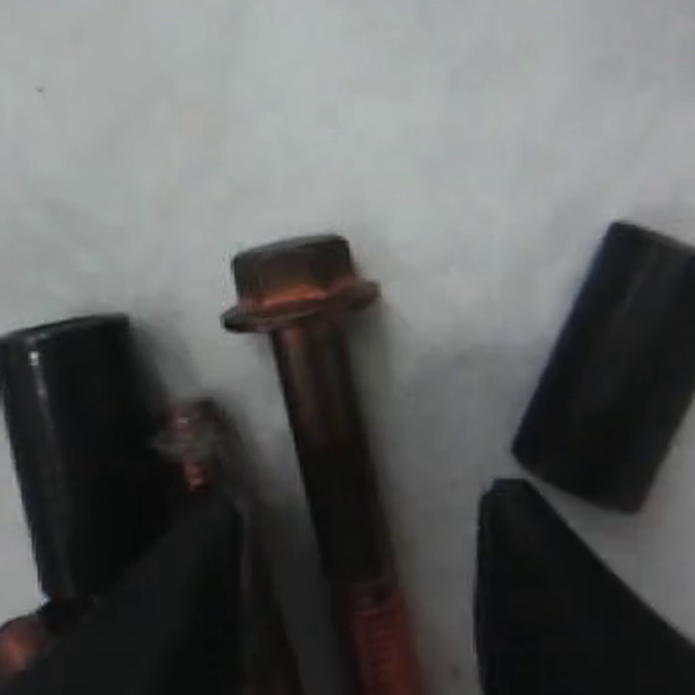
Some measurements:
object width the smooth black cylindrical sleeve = 1.8 cm.
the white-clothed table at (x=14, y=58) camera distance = 13.1 cm.
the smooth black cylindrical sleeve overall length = 3.4 cm.
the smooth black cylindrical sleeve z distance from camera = 11.9 cm.
